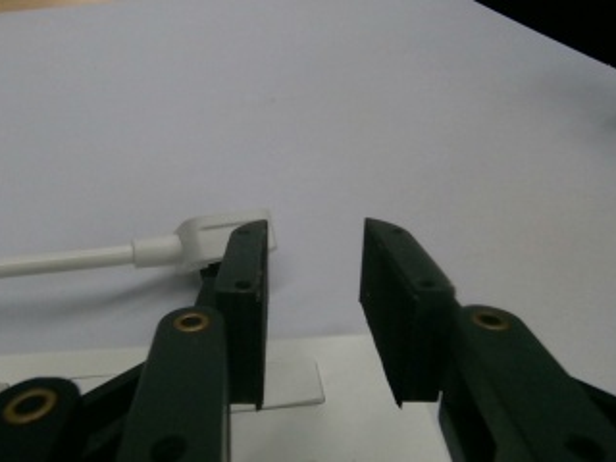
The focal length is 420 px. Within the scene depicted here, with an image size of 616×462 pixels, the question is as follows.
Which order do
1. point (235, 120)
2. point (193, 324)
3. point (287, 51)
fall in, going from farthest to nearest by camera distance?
point (287, 51), point (235, 120), point (193, 324)

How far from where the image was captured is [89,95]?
9.62 inches

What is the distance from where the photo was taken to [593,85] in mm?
446

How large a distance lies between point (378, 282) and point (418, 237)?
0.453 ft

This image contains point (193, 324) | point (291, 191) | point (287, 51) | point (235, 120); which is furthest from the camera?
point (287, 51)

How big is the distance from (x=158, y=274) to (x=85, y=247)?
0.035 meters

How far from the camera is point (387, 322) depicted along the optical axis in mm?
91

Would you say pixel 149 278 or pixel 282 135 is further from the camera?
pixel 282 135

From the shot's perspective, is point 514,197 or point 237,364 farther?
point 514,197

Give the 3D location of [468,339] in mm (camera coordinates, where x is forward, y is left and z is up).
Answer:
(70, -26, -18)

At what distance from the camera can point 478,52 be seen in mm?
438

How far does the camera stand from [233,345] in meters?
0.076

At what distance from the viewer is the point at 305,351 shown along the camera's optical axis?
138mm

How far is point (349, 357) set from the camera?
0.141 meters

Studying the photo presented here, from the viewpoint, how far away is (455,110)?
13.25 inches

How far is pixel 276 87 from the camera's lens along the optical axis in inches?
11.80

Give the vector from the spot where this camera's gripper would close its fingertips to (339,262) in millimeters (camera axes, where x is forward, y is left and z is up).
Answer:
(87, -15, -8)

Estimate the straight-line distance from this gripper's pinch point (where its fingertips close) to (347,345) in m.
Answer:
0.045

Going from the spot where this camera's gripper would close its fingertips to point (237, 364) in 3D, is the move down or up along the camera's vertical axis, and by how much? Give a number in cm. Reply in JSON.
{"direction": "down", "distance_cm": 1.7}

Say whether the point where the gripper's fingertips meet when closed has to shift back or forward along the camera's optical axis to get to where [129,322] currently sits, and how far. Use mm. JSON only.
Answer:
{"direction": "forward", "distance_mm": 41}

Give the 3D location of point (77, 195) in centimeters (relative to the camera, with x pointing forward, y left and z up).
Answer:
(19.0, 11.0, 1.7)

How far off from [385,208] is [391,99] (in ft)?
0.420

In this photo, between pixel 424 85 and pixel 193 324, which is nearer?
pixel 193 324

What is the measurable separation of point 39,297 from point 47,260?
2.7 centimetres

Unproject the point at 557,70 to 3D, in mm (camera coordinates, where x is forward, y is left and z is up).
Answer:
(456, -259, 168)

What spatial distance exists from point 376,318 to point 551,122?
0.344 meters

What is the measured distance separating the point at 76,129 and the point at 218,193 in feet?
0.295
